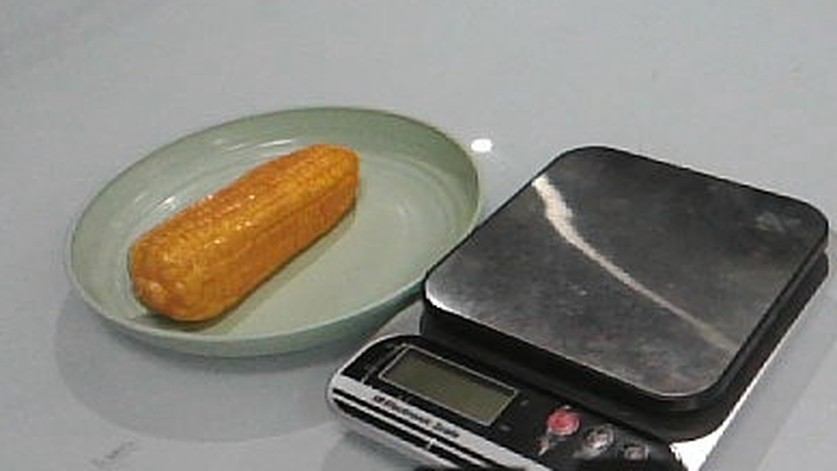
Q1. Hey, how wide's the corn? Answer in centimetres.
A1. 4.6 centimetres

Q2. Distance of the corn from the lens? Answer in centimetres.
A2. 45.7 centimetres

